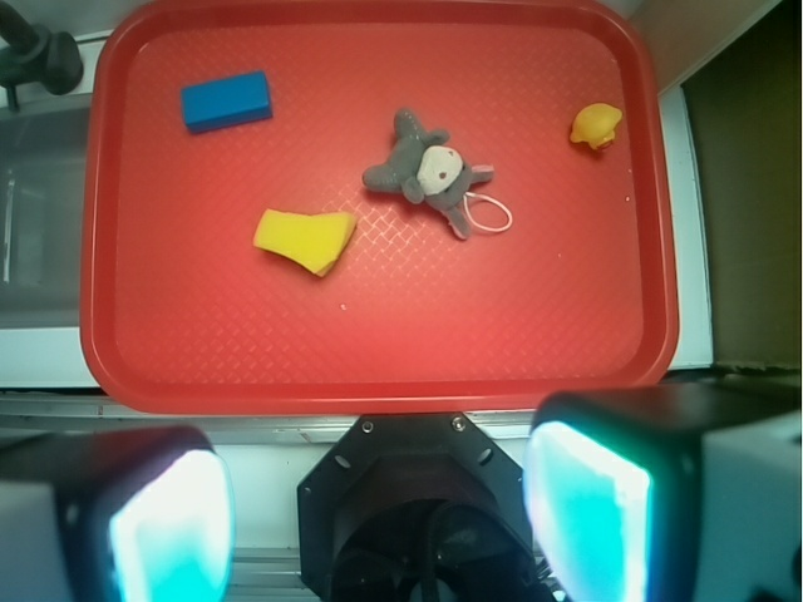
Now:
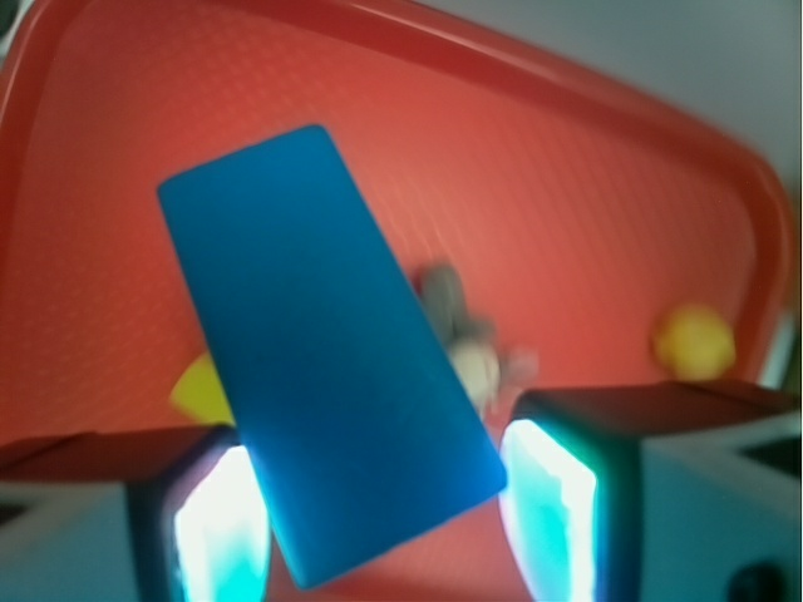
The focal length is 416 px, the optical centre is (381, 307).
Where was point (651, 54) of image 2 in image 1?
out of view
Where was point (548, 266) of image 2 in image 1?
[477, 110]
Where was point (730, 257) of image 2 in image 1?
[602, 70]
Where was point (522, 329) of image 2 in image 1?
[476, 154]
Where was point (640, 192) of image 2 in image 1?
[519, 49]
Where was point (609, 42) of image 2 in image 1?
out of view
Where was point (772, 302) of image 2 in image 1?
[642, 83]
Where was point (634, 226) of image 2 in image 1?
[524, 70]
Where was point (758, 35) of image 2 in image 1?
out of view
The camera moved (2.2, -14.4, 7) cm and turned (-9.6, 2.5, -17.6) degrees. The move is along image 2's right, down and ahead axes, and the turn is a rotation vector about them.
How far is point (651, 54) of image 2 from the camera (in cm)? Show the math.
Same point in image 1: out of view, so can't triangulate
Estimated depth ≈ 17.9 cm
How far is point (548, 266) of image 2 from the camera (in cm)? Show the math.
Same point in image 1: (477, 110)
Lens distortion: small
Without the rotation = (477, 110) rotated by (9.6, -2.5, 17.6) degrees = (537, 61)
Shift in y = 61 - 266 = -205 px
Pixels from centre = 61 - 307 = -246 px
Depth = (focal length × move down - pixels from centre × move ahead) / shift = (416 × (-14.4) - (-246) × 7) / (-205) = (-5990.4 - (-1722)) / (-205) = -4268.4 / (-205) = 20.8 cm
